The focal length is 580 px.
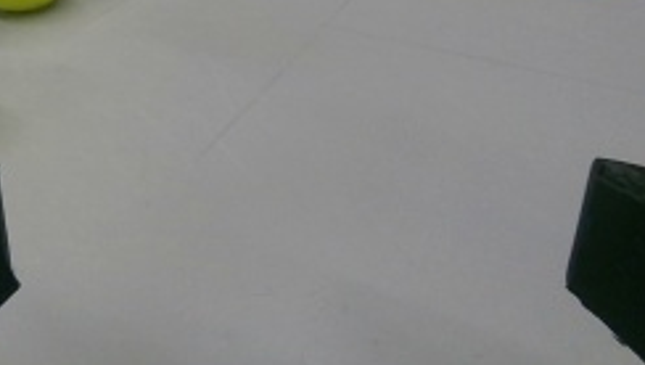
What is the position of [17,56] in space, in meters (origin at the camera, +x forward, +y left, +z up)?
(0.266, 0.153, 0.063)

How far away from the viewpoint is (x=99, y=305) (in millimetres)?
164

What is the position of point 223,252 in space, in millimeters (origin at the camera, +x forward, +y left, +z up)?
(184, 32, -23)

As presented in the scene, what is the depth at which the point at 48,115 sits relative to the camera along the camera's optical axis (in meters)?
0.232

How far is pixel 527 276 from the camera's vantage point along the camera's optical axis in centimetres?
19.1

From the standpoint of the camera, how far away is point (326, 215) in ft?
0.664

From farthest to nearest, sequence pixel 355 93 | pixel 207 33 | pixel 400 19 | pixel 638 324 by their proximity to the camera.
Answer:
1. pixel 400 19
2. pixel 207 33
3. pixel 355 93
4. pixel 638 324

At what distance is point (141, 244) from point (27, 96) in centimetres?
11.1

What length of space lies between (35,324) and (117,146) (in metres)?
0.085

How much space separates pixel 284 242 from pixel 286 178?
0.032 metres

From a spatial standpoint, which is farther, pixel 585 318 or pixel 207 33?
pixel 207 33

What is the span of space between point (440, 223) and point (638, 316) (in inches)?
4.66

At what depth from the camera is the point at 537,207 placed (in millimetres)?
216

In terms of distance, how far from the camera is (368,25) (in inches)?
12.47

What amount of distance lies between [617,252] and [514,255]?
4.39 inches

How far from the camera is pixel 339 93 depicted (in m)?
0.262

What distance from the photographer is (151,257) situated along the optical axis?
18.0cm

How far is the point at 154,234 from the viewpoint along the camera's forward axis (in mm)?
187

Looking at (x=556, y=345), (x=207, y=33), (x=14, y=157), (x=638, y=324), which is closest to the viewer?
(x=638, y=324)

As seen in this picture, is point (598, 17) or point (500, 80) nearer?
point (500, 80)

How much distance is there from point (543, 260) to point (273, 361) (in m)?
0.095

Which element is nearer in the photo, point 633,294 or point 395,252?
point 633,294

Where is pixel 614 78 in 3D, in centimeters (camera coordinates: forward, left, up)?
(29.1, -13.6, 5.0)
